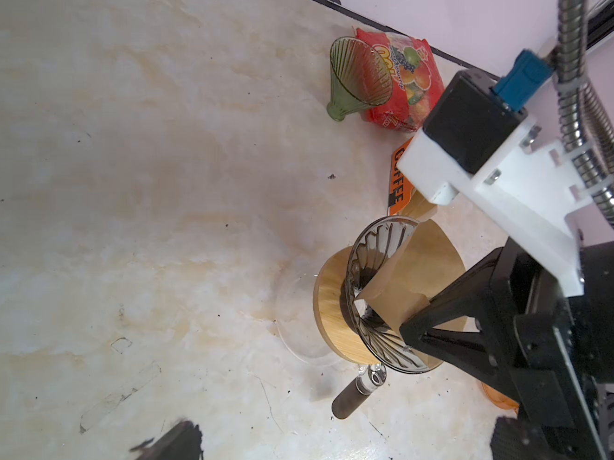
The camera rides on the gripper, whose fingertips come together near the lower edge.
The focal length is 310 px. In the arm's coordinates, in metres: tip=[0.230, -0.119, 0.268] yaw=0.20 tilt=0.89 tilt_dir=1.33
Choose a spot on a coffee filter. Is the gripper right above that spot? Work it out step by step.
Coffee filter: at (415, 273)
Going straight down, the gripper lands at: (222, 394)
Gap right in the picture ≈ 0.093 m
Gap up in the picture ≈ 0.079 m
Picture right, in the arm's axes = (cos(yaw), sin(yaw)) = (cos(0.20), sin(0.20)) = (0.980, 0.199)
Picture up, in the arm's axes = (-sin(yaw), cos(yaw)) = (-0.199, 0.980)
Move = gap right * picture right + gap up * picture up = 0.093 * (0.980, 0.199) + 0.079 * (-0.199, 0.980) = (0.075, 0.096) m
Target = tip + move = (0.230, -0.119) + (0.075, 0.096) = (0.305, -0.023) m
Length of the move = sqrt(0.075^2 + 0.096^2) = 0.122 m
Lined up (within 0.02 m)? 0.122 >= 0.02, so no
